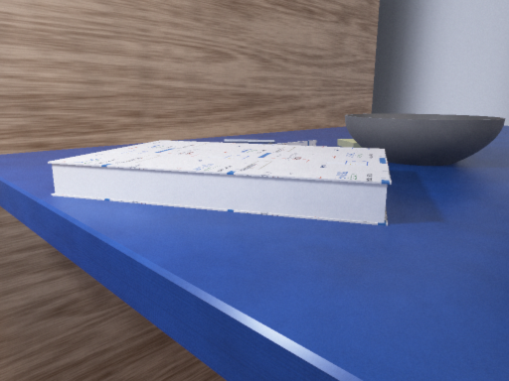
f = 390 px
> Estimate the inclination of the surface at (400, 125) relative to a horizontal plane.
80°
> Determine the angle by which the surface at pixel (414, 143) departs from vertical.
37°
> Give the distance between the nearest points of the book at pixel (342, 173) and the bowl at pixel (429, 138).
0.037 metres
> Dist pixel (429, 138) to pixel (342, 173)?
0.180 metres
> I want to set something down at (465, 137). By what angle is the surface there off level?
63°
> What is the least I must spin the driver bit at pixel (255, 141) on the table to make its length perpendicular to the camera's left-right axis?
84°
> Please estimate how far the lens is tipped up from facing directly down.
77°
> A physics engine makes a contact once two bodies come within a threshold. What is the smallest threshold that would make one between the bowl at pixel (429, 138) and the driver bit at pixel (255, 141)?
0.146 metres
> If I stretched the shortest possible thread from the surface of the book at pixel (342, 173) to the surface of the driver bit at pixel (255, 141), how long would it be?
0.203 metres
